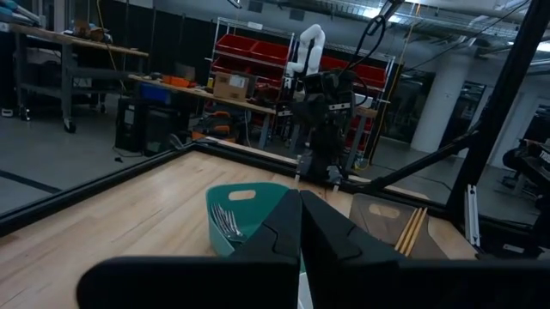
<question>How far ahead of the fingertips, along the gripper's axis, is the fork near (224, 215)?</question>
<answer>27.5 centimeters.</answer>
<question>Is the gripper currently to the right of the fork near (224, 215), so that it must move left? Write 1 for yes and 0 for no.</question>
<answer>1</answer>
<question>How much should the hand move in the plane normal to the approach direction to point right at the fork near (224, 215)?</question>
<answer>9.1 centimeters left and 17.6 centimeters down.</answer>
